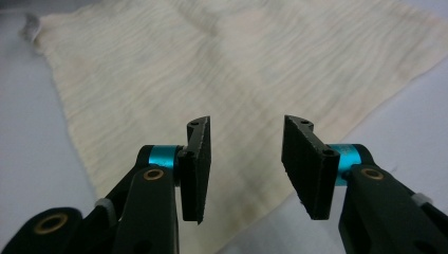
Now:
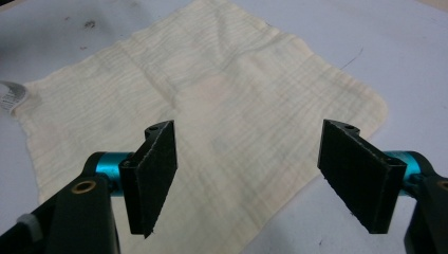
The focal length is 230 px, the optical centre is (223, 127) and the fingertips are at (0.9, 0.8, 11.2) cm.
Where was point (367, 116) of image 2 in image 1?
[435, 41]
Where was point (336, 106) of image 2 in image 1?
[396, 34]
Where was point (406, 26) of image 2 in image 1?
out of view
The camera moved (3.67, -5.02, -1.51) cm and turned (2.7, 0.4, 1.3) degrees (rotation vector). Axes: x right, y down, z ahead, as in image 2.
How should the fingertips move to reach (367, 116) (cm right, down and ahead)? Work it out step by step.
In image 1: (435, 41)
Lens distortion: small
Corrected for the turn = (435, 41) rotated by (-2.7, -0.4, -1.3) degrees = (427, 49)
Parallax in y = 49 - 116 = -67 px
Pixels from centre = 49 - 127 = -78 px
Depth = (focal length * move down - pixels from centre * move ahead) / parallax = (230 * (-5.02) - (-78) * (-1.51)) / (-67) = (-1154.6 - 117.78) / (-67) = -1272.38 / (-67) = 19.0 cm
Right of the camera = (x - centre x) * depth / focal length = (367 - 223) * 19.0 / 230 = 11.9 cm
Down from the camera = (y - centre y) * depth / focal length = (116 - 127) * 19.0 / 230 = -0.9 cm
From the fingertips = (right, down, depth) - fingertips = (11.9, -0.9, 19.0) - (0.9, 0.8, 11.2) = (11.0, -1.7, 7.8) cm
Is that point where the fingertips would close? no
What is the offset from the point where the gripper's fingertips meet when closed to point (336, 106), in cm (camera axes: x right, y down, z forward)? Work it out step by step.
In image 1: (396, 34)
Lens distortion: small
Corrected for the turn = (396, 34) rotated by (-2.7, -0.4, -1.3) degrees = (388, 43)
Parallax in y = 43 - 106 = -63 px
Pixels from centre = 43 - 127 = -84 px
Depth = (focal length * move down - pixels from centre * move ahead) / parallax = (230 * (-5.02) - (-84) * (-1.51)) / (-63) = (-1154.6 - 126.84) / (-63) = -1281.44 / (-63) = 20.3 cm
Right of the camera = (x - centre x) * depth / focal length = (336 - 223) * 20.3 / 230 = 10.0 cm
Down from the camera = (y - centre y) * depth / focal length = (106 - 127) * 20.3 / 230 = -1.9 cm
From the fingertips = (right, down, depth) - fingertips = (10.0, -1.9, 20.3) - (0.9, 0.8, 11.2) = (9.1, -2.7, 9.1) cm
Is that point where the fingertips would close? no
